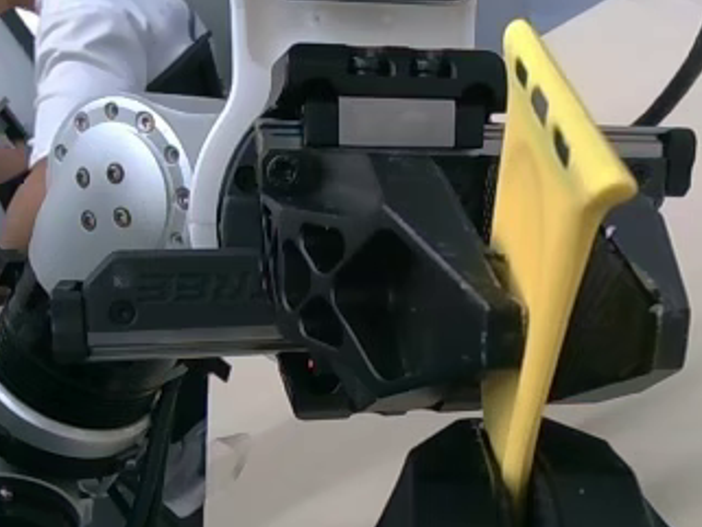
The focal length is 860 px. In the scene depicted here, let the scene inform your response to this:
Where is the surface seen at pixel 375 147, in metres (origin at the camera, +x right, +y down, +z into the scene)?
(0.004, -0.020, 0.156)

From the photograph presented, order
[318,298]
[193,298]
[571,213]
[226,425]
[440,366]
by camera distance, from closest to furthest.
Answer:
[571,213] < [440,366] < [318,298] < [193,298] < [226,425]

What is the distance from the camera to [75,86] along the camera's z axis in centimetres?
106.0

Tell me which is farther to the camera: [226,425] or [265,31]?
[226,425]

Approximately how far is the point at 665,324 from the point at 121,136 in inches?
7.25

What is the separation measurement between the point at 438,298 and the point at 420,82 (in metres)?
0.077

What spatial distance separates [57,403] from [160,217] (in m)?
0.082

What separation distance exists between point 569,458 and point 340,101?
92 mm

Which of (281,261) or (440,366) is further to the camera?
(281,261)

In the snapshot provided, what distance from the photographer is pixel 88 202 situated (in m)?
0.242

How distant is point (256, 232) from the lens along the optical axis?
15.4 centimetres

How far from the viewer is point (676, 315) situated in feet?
0.265

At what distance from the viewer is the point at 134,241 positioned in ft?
0.791

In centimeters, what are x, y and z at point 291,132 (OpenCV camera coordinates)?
(-1.0, -2.3, 15.7)

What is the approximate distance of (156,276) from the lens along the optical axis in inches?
5.82

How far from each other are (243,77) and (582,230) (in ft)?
0.370

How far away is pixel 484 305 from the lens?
7.8 centimetres

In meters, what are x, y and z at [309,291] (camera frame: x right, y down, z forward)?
(-0.006, 0.004, 0.120)

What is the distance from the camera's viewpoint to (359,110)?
6.04 inches

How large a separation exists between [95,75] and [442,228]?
3.427 feet

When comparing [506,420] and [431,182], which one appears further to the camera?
[431,182]

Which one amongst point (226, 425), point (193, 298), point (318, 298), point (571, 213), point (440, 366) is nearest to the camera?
point (571, 213)

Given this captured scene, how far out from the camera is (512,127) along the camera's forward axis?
0.081 meters
